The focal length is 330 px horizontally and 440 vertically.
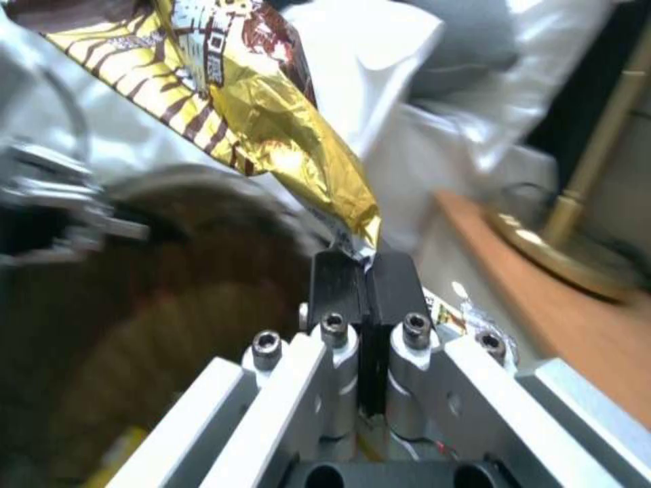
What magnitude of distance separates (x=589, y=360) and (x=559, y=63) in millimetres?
367

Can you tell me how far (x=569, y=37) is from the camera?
0.482 metres

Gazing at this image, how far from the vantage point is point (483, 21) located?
0.466m

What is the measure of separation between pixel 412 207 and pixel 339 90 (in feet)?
0.868

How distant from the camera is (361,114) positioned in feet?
1.093

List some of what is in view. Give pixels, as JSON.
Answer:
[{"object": "wrapper", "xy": [272, 129]}]

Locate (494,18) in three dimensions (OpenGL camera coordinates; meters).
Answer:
(0.240, 0.241, -0.466)

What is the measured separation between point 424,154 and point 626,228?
0.290m

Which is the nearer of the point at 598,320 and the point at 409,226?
the point at 598,320

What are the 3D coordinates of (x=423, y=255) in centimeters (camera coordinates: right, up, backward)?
(17.6, -1.6, -59.8)

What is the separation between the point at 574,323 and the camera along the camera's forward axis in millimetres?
339

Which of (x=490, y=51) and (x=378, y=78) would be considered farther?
(x=490, y=51)

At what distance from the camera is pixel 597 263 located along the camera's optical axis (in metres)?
0.410

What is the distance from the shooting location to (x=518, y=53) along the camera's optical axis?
48.6 cm

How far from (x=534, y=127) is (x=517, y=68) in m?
0.090

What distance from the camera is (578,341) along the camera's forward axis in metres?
0.317

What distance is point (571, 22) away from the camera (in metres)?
0.475

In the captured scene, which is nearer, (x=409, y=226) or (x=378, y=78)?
(x=378, y=78)
